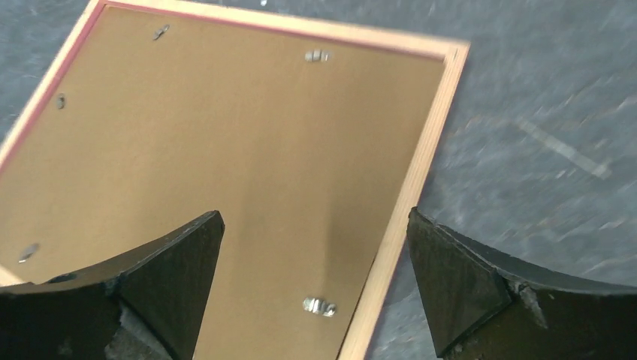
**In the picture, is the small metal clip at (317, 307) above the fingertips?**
No.

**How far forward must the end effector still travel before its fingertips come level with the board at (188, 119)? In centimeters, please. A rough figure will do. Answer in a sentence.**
Depth-wise, along the approach, the board lies in front of the fingers by 16 cm.

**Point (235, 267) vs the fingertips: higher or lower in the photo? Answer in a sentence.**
In the photo, point (235, 267) appears lower than the fingertips.

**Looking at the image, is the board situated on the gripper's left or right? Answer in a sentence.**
Relative to the end effector, the board falls on the left.

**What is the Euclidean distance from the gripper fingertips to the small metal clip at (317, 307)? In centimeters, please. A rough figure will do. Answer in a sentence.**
From the end effector fingertips to the small metal clip at (317, 307) it is 10 cm.

